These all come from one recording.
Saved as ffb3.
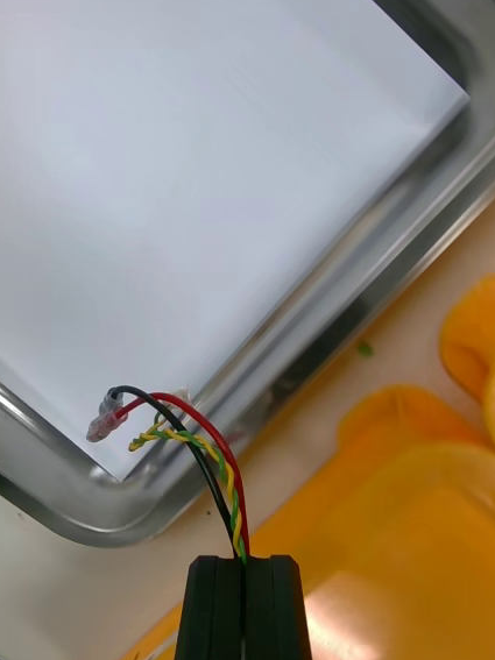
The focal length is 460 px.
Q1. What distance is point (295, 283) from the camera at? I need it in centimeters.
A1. Approximately 18.7 cm

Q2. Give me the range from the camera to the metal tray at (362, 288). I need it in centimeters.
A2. Approximately 16.5 cm

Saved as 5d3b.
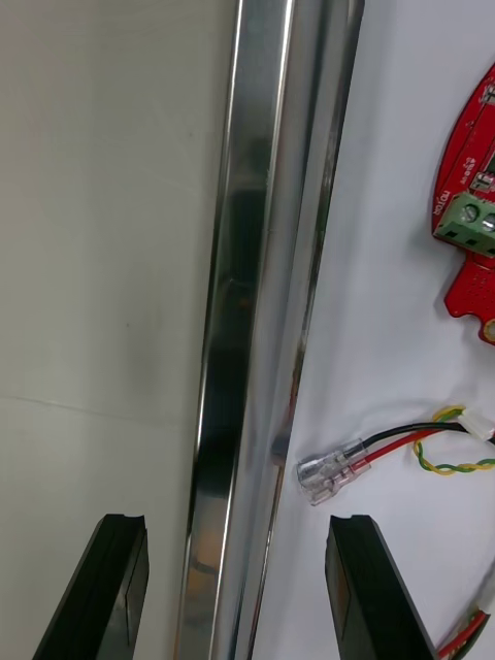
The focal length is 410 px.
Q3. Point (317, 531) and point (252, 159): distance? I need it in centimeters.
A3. Approximately 11.5 cm

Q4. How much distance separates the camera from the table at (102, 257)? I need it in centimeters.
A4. Approximately 12.1 cm

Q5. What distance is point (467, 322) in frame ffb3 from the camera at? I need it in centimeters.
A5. Approximately 18.7 cm

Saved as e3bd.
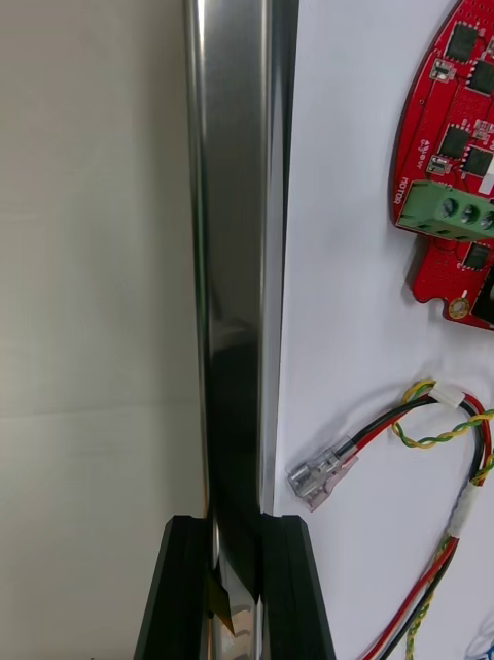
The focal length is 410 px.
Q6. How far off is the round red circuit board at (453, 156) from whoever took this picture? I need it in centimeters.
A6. Approximately 11.9 cm

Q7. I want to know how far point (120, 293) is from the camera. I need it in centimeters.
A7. Approximately 12.5 cm

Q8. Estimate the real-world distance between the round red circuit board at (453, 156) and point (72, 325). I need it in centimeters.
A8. Approximately 12.6 cm

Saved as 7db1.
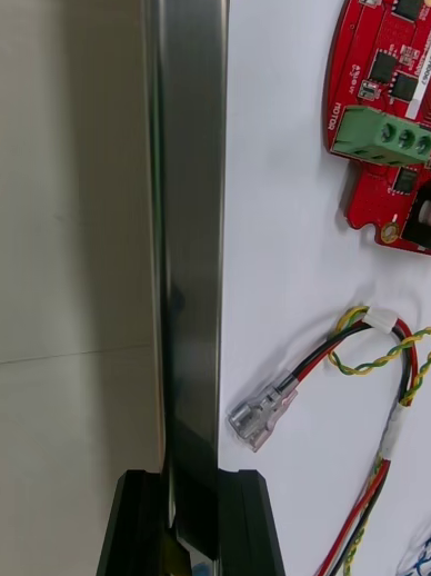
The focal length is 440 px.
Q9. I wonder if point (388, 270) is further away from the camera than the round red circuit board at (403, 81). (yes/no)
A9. Yes

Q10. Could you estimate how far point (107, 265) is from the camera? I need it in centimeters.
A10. Approximately 12.5 cm

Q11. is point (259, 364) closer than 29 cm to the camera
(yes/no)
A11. Yes

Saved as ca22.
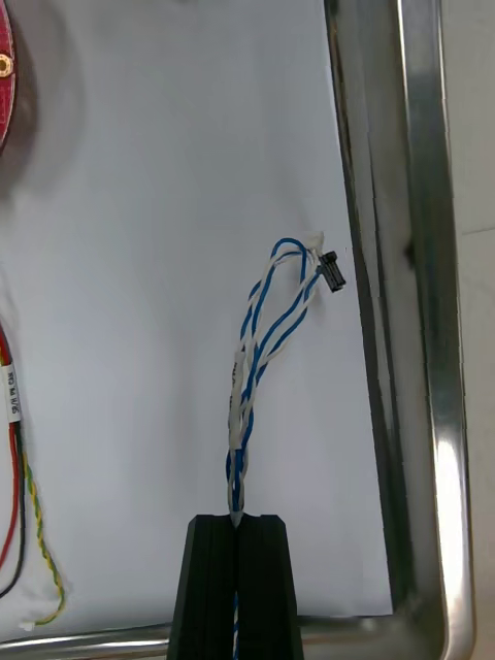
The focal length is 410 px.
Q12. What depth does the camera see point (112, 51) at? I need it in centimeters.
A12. Approximately 13.4 cm

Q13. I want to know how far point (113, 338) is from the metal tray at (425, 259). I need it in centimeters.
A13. Approximately 11.2 cm

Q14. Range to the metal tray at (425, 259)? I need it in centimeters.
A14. Approximately 12.1 cm

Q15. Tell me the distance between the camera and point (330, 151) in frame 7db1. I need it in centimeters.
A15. Approximately 13.5 cm

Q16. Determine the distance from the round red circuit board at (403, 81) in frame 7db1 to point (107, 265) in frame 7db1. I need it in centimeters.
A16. Approximately 10.5 cm

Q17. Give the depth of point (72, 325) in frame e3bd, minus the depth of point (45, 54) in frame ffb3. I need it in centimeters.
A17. -4.6 cm

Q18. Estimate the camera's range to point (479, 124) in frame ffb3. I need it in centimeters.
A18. Approximately 15.8 cm

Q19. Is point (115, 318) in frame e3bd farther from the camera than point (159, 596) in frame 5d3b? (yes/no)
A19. No

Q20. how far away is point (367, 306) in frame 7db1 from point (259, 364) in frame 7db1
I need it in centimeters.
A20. Approximately 4.6 cm

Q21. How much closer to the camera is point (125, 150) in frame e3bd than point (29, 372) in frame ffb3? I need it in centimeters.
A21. 9.8 cm

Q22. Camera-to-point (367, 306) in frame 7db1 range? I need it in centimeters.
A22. Approximately 16.8 cm

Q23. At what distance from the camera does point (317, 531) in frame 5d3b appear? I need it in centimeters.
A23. Approximately 13.3 cm

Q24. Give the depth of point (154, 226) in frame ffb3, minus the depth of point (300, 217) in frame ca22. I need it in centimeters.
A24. 4.3 cm

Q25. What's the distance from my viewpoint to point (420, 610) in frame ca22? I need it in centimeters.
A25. Approximately 16.2 cm

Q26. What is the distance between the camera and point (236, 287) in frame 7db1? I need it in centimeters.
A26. Approximately 14.7 cm

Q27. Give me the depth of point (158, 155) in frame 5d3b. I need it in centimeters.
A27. Approximately 11.1 cm

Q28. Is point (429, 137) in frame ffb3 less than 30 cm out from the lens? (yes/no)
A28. Yes

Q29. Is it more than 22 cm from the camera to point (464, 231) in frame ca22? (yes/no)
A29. No

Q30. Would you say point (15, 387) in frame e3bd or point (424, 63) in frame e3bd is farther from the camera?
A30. Point (15, 387) in frame e3bd

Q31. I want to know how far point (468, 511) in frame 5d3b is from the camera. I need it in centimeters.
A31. Approximately 12.4 cm

